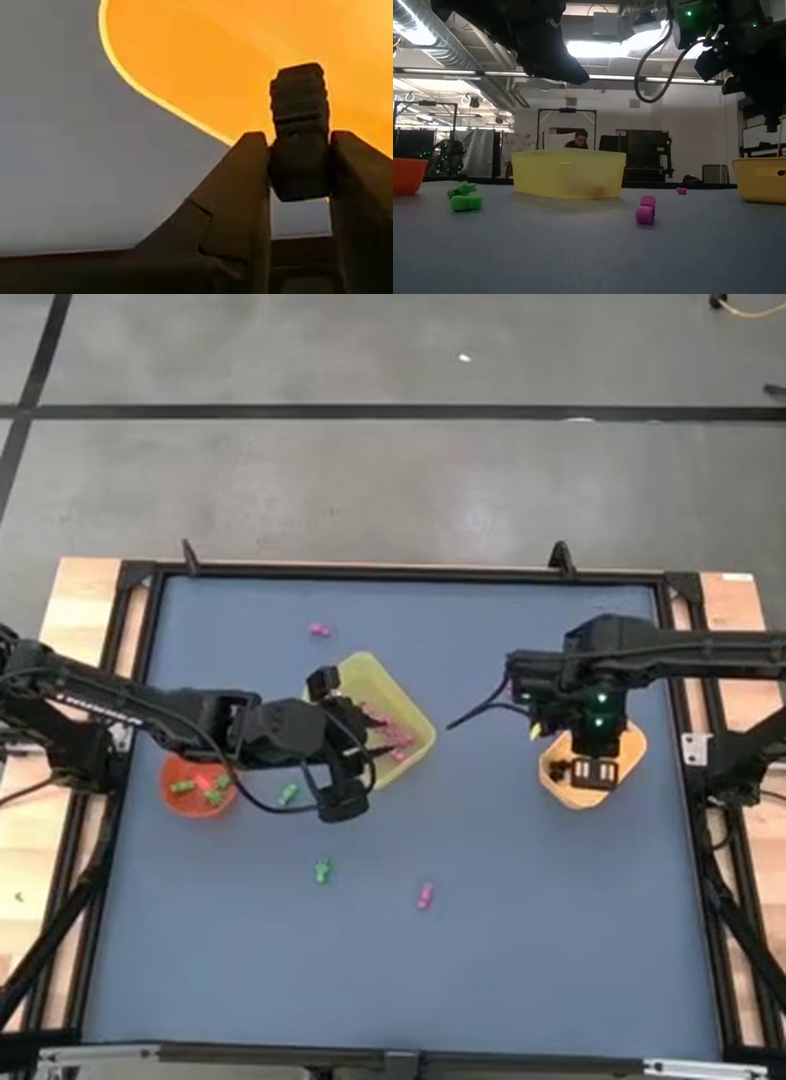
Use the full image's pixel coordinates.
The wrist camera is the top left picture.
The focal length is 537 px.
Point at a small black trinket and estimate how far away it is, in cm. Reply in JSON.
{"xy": [298, 117], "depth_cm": 10.9}
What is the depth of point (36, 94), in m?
0.261
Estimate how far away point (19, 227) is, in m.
0.315
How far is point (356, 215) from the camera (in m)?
0.087
